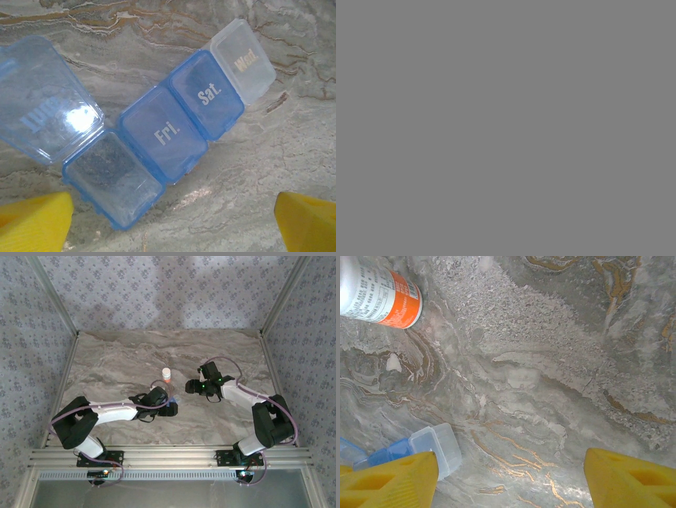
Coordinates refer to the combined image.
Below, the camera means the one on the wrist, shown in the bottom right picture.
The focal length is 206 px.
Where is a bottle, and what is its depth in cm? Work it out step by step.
Position in the image: (379, 295)
Endpoints: (372, 322), (384, 267)
Span in pixels = √((384 - 372)² + (322 - 267)²) = 56 px
Actual span ≈ 4.2 cm
Distance = focal length × actual span / span in pixels = 206 × 4.2 / 56 = 15.5 cm
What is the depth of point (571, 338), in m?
0.134
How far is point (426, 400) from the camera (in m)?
0.185
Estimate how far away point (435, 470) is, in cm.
9.3
